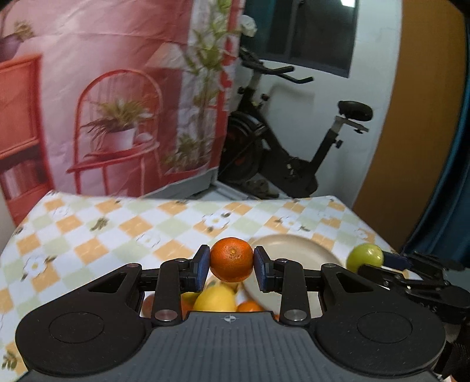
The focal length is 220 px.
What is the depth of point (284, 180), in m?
1.353
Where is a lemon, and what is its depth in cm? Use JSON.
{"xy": [217, 297], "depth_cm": 25.6}
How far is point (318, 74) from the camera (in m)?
1.217
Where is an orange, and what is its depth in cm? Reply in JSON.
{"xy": [231, 255], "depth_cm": 15.0}
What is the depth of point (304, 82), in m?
1.238
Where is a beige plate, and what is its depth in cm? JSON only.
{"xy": [291, 247], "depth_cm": 42.4}
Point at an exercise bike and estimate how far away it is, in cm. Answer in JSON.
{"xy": [245, 157], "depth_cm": 144.1}
